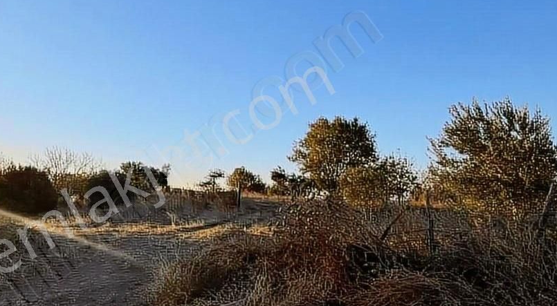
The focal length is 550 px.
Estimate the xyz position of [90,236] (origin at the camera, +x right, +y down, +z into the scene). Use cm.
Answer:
(-458, 205, 1291)

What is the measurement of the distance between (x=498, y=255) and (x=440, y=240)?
0.96 metres

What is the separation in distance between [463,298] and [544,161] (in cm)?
1198

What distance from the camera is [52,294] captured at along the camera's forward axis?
8670 mm

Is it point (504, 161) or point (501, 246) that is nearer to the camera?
point (501, 246)

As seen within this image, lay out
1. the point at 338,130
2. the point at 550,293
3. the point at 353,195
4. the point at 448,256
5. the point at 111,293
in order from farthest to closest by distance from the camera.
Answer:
the point at 338,130 > the point at 353,195 > the point at 111,293 > the point at 448,256 > the point at 550,293

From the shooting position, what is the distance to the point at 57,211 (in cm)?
2028

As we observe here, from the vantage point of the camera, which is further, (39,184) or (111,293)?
(39,184)

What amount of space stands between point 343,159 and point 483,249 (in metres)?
20.7

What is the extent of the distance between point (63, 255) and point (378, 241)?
6.89 meters

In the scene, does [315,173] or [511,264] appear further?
[315,173]

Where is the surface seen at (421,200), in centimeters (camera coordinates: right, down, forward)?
(287, 102, 1224)

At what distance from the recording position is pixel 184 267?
821cm

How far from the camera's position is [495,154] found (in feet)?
55.8

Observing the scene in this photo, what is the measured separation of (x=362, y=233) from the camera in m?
7.24

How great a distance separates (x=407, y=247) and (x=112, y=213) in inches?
529

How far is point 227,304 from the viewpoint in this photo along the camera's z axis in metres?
6.83

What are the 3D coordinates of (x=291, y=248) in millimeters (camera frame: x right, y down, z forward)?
(151, 1288, 7528)

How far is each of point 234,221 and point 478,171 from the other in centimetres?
713

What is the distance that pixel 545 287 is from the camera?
5450 millimetres

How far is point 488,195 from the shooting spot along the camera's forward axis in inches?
656

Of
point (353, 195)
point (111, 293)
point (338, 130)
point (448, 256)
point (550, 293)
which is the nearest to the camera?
point (550, 293)

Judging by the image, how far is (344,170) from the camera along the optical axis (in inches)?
1041
